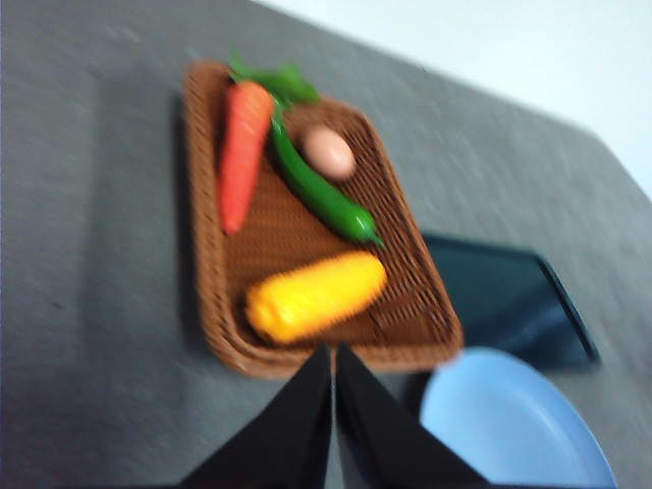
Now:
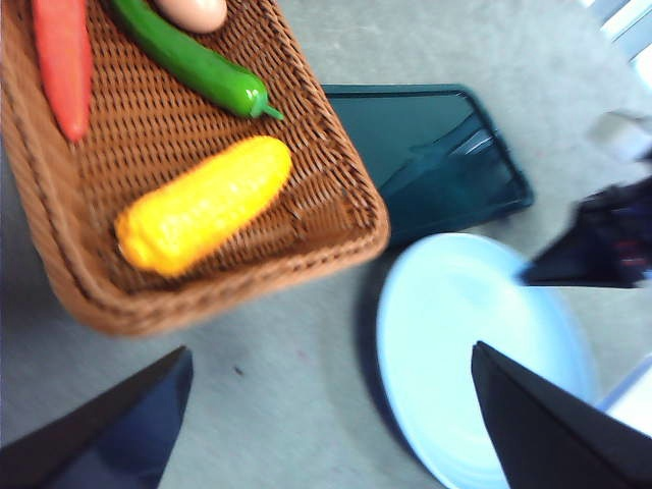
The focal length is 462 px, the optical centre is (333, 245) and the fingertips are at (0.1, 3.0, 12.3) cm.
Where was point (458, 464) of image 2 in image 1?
out of view
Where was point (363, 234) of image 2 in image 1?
[438, 344]
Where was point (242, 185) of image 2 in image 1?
[347, 285]
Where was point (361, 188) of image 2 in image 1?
[441, 308]
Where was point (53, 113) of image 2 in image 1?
[221, 213]
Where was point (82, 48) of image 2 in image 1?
[252, 174]
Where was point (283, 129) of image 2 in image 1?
[383, 255]
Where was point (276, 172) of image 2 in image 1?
[374, 282]
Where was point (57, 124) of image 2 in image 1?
[221, 221]
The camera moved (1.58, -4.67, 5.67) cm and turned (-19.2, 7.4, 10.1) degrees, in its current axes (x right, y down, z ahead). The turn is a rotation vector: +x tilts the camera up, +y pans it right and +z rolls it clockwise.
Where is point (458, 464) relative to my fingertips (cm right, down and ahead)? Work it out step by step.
Match in image 1: out of view, so can't triangulate
Depth ≈ 31.4 cm
Right of the camera = (x - centre x) · depth / focal length = (458 - 333) · 31.4 / 462 = 8.5 cm
Down from the camera = (y - centre y) · depth / focal length = (464 - 245) · 31.4 / 462 = 14.9 cm
Offset = (right, down, depth) - fingertips = (8.5, 14.9, 31.4) - (0.1, 3.0, 12.3) = (8.4, 11.9, 19.1) cm
Between the fingers? no
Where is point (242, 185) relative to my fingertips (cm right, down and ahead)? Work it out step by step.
Match in image 1: (347, 285)
Lens distortion: small
With the camera's turn undone = (347, 285) rotated by (19.2, -7.4, -10.1) degrees = (279, 130)
Parallax in y = 130 - 185 = -55 px
Pixels from centre = 130 - 245 = -115 px
Depth = (focal length · move down - pixels from centre · move ahead) / parallax = (462 · (-4.67) - (-115) · 5.67) / (-55) = (-2157.54 - (-652.05)) / (-55) = -1505.49 / (-55) = 27.4 cm
Right of the camera = (x - centre x) · depth / focal length = (242 - 333) · 27.4 / 462 = -5.4 cm
Down from the camera = (y - centre y) · depth / focal length = (185 - 245) · 27.4 / 462 = -3.6 cm
Offset = (right, down, depth) - fingertips = (-5.4, -3.6, 27.4) - (0.1, 3.0, 12.3) = (-5.5, -6.6, 15.1) cm
Between the fingers? no
